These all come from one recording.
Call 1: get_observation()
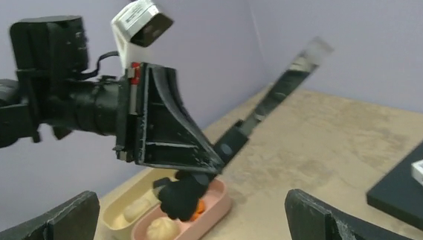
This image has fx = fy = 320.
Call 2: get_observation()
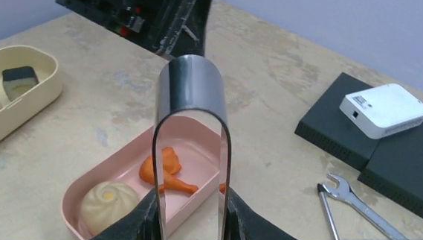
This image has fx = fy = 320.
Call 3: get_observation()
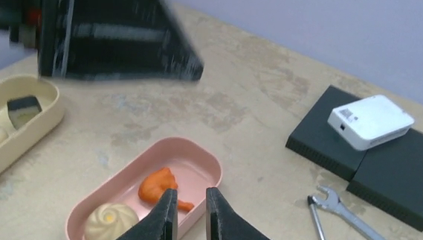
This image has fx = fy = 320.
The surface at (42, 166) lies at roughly 41.6 cm from the camera.
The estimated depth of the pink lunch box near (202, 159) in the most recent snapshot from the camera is 41.8 cm.
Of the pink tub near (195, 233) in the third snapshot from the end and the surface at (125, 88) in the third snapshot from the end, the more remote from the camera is the pink tub near (195, 233) in the third snapshot from the end.
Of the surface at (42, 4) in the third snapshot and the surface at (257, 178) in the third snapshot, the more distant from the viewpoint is the surface at (257, 178) in the third snapshot.
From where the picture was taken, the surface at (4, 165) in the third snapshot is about 39.2 cm away.
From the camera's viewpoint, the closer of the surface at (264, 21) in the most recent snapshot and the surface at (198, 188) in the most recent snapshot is the surface at (198, 188) in the most recent snapshot.
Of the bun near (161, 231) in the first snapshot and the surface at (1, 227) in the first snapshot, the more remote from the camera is the surface at (1, 227) in the first snapshot.
